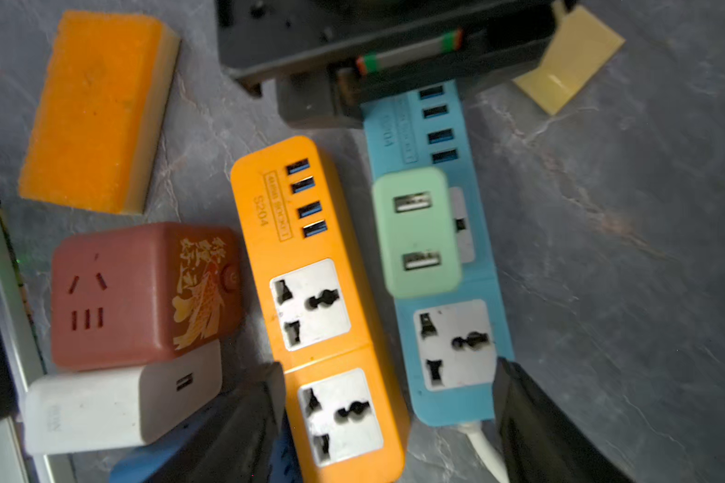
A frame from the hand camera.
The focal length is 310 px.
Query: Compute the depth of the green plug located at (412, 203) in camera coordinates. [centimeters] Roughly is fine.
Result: Maybe 10 centimeters.
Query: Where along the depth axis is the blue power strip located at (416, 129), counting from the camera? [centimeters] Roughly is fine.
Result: Somewhere near 15 centimeters.
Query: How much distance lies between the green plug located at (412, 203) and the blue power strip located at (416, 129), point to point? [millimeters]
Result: About 55 millimeters.
